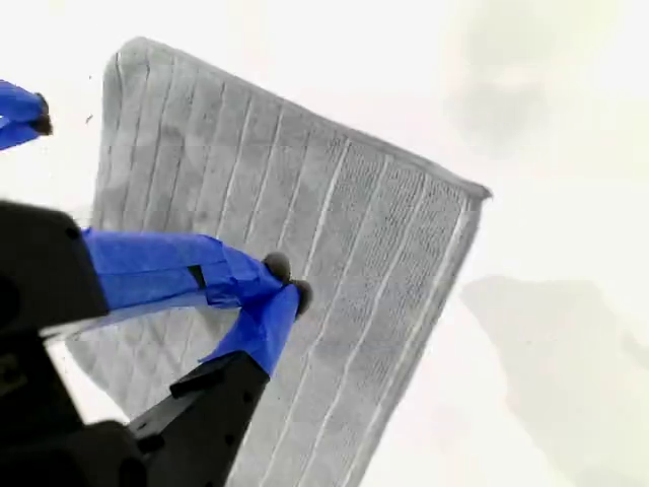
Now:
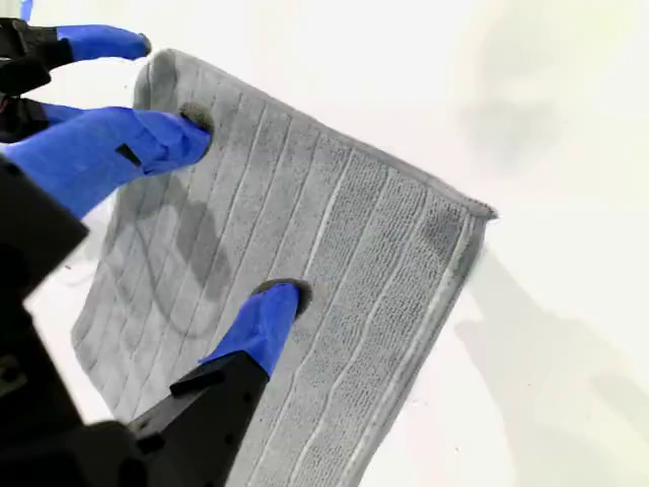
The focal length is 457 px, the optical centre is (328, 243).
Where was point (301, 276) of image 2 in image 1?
[305, 263]
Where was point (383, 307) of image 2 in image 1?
[390, 286]
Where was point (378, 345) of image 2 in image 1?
[388, 320]
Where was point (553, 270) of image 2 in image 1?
[547, 242]
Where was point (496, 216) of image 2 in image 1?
[491, 196]
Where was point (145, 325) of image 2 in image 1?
[145, 322]
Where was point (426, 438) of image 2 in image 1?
[440, 399]
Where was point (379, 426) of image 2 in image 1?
[395, 393]
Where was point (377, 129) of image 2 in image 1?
[371, 117]
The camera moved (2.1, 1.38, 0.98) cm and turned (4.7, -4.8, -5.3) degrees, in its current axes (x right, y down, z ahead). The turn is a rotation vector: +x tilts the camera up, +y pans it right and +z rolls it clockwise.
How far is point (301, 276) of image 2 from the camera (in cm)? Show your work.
In image 1: (305, 263)
Lens distortion: small
Corrected for the turn = (305, 263) rotated by (-4.7, 4.8, 5.3) degrees = (340, 300)
Disparity in x = 340 - 301 = 39 px
Pixels from centre = 340 - 328 = 12 px
Depth = (focal length * move right - pixels from centre * move ahead) / disparity = (457 * 2.1 - 12 * 0.98) / 39 = (959.7 - 11.76) / 39 = 947.94 / 39 = 24.3 cm
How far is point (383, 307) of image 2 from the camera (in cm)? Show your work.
In image 1: (390, 286)
Lens distortion: small
Corrected for the turn = (390, 286) rotated by (-4.7, 4.8, 5.3) degrees = (424, 333)
Disparity in x = 424 - 383 = 41 px
Pixels from centre = 424 - 328 = 96 px
Depth = (focal length * move right - pixels from centre * move ahead) / disparity = (457 * 2.1 - 96 * 0.98) / 41 = (959.7 - 94.08) / 41 = 865.62 / 41 = 21.1 cm
